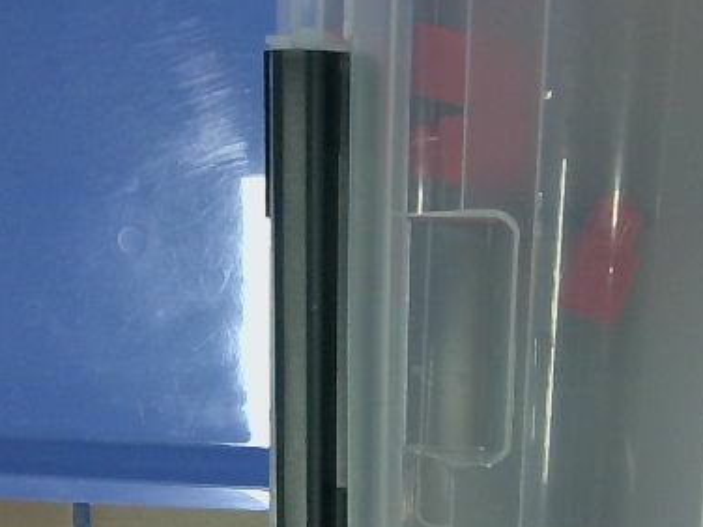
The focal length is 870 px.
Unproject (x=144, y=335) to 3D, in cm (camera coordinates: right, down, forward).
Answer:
(-11.1, 3.9, 47.1)

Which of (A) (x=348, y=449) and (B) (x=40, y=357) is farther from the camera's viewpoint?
(B) (x=40, y=357)

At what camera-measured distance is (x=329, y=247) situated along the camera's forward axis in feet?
0.90

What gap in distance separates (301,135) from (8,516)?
0.35 m

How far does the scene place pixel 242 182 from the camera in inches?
17.79

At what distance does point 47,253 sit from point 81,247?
0.062 ft

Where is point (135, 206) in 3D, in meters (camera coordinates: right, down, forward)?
(-0.112, -0.029, 0.460)

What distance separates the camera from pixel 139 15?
0.44m

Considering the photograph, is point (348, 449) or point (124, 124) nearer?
point (348, 449)

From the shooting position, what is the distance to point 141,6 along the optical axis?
44.3 cm

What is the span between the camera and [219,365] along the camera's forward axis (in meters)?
0.47

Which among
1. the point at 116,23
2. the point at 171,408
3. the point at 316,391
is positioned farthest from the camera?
the point at 171,408

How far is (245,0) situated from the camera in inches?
17.20

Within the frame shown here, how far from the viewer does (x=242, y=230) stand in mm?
456

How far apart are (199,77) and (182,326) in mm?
130

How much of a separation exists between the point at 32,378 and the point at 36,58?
0.558 ft

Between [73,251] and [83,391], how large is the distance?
78 millimetres

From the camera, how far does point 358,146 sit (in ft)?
0.90

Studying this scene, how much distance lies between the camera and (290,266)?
10.81 inches

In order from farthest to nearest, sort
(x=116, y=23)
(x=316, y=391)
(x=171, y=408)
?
(x=171, y=408)
(x=116, y=23)
(x=316, y=391)

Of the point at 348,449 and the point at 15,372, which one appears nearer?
the point at 348,449

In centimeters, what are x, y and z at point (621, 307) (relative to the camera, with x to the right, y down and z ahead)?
(13.9, 2.3, 44.2)
